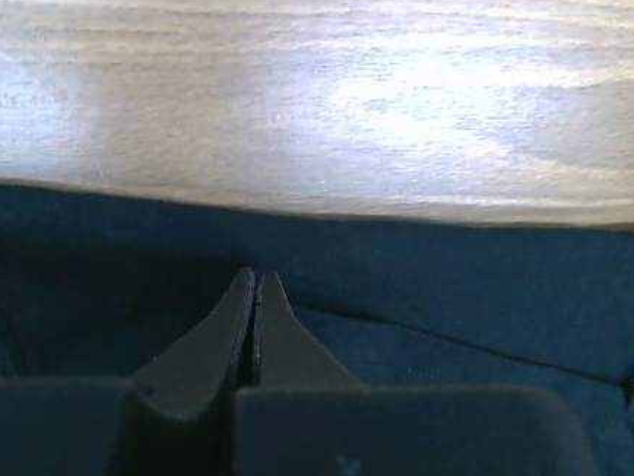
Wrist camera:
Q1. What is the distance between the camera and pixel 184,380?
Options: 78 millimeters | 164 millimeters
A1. 78 millimeters

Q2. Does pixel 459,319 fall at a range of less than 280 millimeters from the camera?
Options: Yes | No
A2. Yes

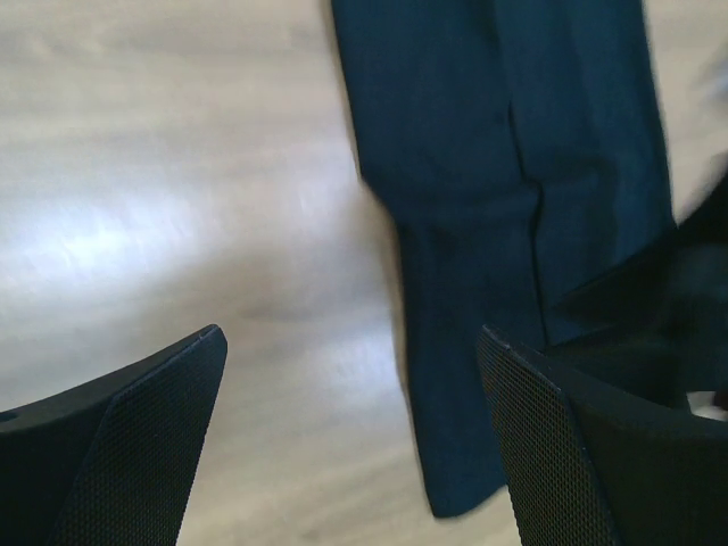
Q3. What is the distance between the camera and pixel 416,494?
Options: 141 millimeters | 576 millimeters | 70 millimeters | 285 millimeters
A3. 285 millimeters

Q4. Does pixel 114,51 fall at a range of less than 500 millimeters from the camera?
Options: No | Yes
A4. Yes

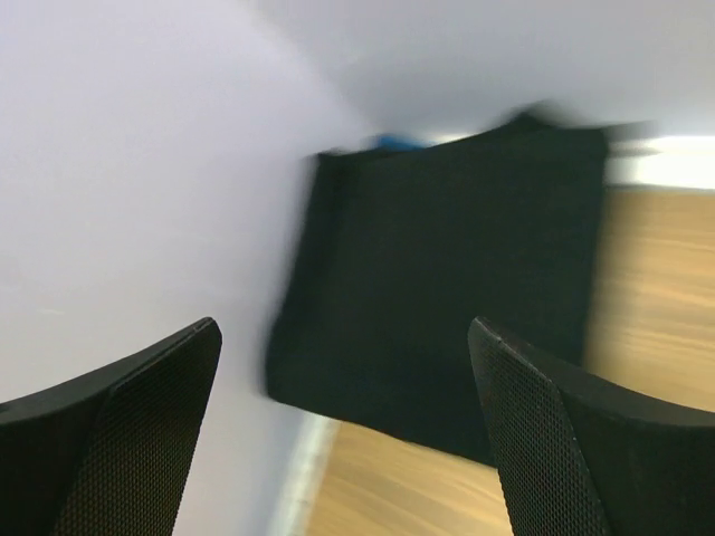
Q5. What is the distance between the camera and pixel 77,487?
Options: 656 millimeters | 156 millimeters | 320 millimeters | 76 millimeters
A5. 76 millimeters

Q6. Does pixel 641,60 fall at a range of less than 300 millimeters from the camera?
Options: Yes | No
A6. Yes

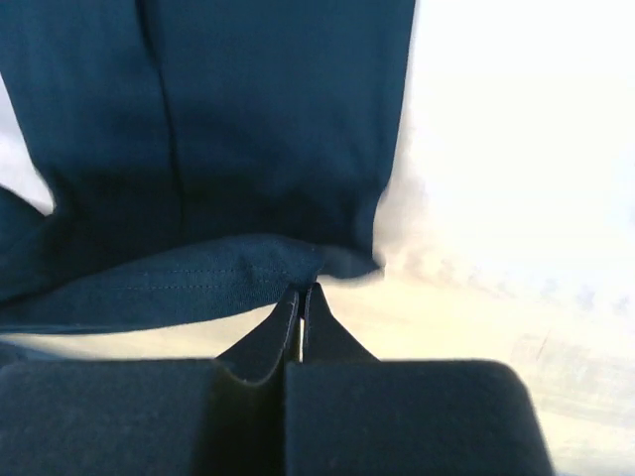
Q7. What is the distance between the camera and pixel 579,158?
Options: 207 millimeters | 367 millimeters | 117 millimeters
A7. 207 millimeters

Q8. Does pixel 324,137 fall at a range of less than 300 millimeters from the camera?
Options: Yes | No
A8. Yes

